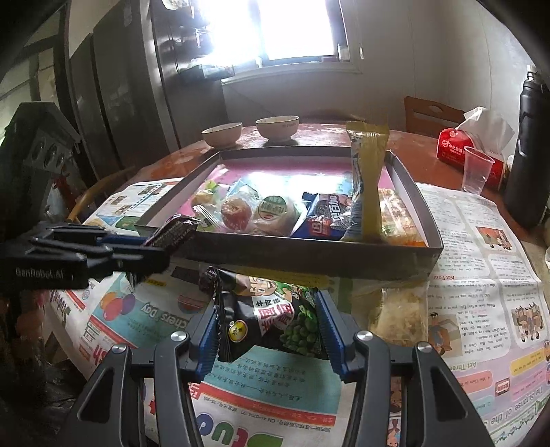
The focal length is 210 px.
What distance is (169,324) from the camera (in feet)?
0.49

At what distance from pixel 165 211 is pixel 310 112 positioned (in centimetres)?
123.9

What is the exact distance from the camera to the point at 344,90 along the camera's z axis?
38.95 inches

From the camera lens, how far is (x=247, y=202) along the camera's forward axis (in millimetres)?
200

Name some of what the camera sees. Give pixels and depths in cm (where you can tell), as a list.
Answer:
- newspaper [481, 258]
- plastic cup [475, 170]
- red tissue box [457, 147]
- chocolate bar [175, 230]: 15.0 cm
- black green-pea packet [271, 313]: 9.7 cm
- dark tray [309, 261]: 16.3 cm

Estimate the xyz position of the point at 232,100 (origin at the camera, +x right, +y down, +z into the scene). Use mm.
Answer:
(-278, -961, 1200)

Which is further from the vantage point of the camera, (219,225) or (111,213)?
(111,213)

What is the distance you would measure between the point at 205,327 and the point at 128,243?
4.39 inches

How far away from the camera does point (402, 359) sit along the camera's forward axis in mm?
62

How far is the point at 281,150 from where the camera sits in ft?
1.09

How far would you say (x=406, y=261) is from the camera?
13.5 cm

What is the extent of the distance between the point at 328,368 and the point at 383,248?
0.09m

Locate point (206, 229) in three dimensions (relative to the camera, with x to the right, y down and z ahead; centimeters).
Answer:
(-6.4, -1.1, 19.9)

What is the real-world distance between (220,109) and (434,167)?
1299 mm

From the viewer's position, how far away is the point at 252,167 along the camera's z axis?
341 mm

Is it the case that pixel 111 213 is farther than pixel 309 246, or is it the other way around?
pixel 111 213

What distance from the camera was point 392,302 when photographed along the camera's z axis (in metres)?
0.11

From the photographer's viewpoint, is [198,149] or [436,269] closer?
[436,269]
